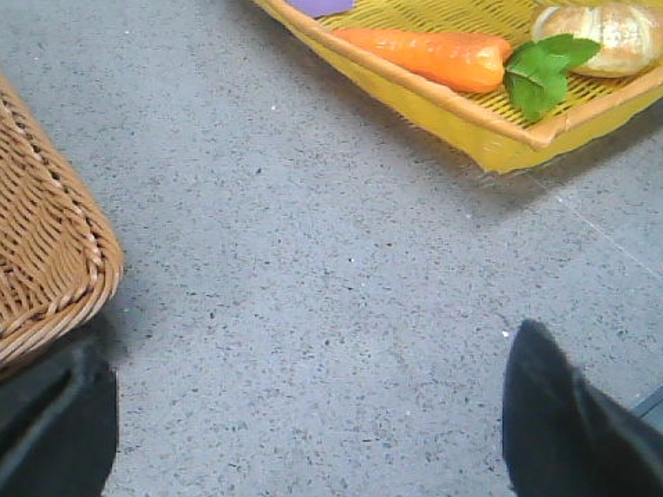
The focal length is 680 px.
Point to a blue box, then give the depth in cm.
I can't tell, because I don't see any blue box.
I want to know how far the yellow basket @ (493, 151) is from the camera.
The yellow basket @ (493, 151) is at a depth of 39.0 centimetres.
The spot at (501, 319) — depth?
Measured from the camera, the spot at (501, 319) is 36.9 centimetres away.
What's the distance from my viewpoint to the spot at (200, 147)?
From the viewpoint of this photo, the spot at (200, 147) is 44.6 centimetres away.
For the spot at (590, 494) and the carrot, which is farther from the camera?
Comparing the carrot and the spot at (590, 494), the more distant object is the carrot.
